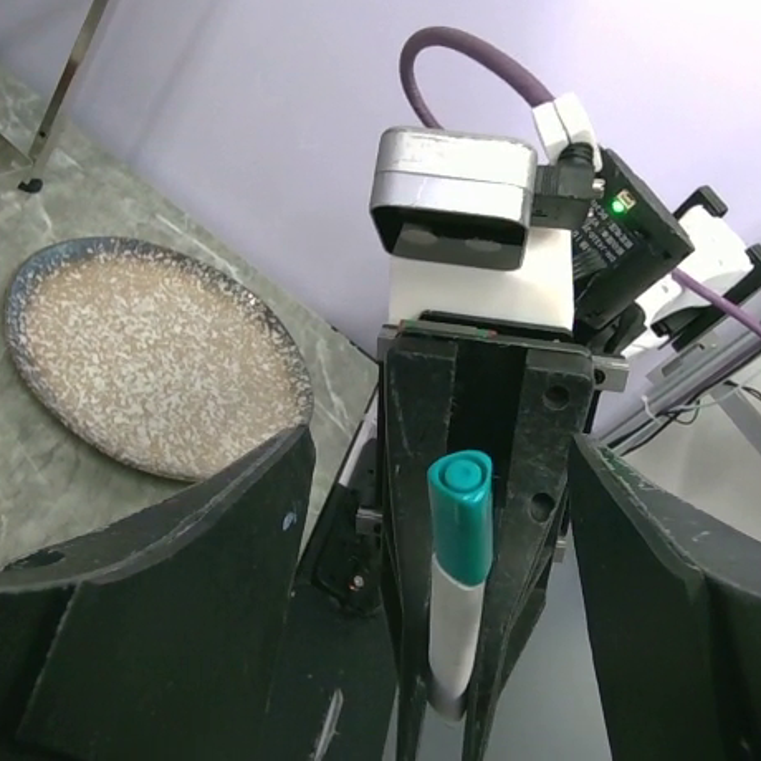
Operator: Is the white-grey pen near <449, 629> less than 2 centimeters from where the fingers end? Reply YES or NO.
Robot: NO
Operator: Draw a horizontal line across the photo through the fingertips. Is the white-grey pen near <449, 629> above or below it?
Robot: below
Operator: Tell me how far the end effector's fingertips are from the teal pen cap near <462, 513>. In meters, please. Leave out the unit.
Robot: 0.033
